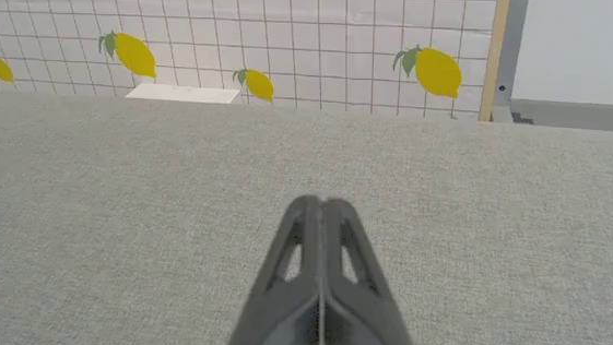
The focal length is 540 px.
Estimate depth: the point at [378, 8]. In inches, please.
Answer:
35.4 in
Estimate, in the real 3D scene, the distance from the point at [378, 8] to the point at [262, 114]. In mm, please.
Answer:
502 mm
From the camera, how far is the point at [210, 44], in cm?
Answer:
100.4 cm
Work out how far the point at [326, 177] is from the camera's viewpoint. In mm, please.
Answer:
381 mm
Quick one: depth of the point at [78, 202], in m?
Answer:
0.363 m
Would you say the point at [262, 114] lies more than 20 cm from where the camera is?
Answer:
yes
